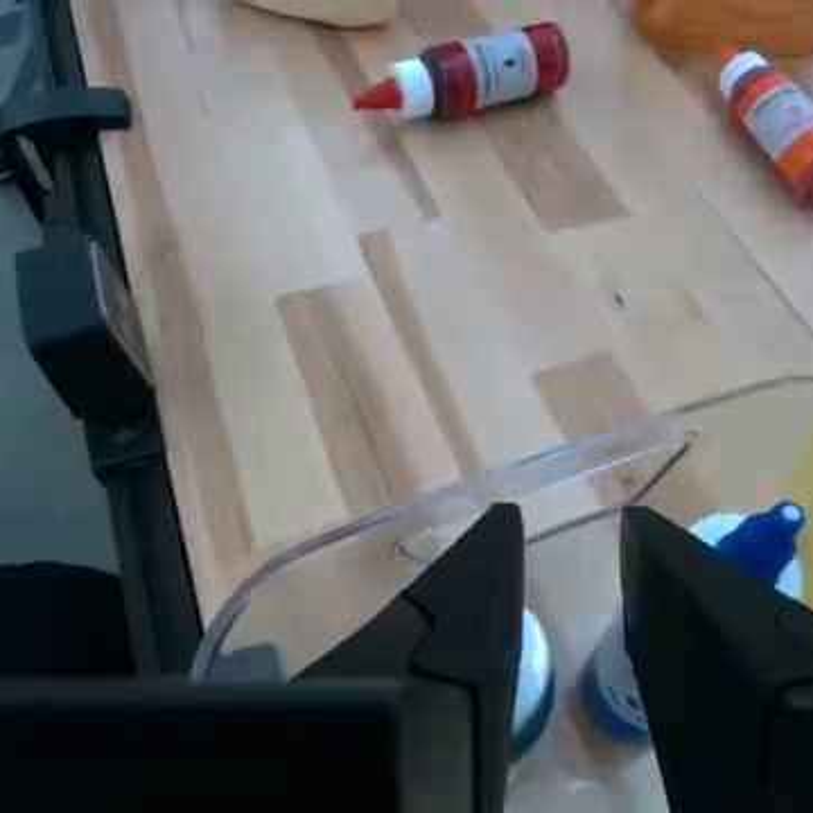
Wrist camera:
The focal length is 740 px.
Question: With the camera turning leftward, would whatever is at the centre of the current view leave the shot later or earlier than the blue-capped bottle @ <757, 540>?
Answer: Later

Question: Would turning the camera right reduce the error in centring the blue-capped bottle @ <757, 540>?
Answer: Yes

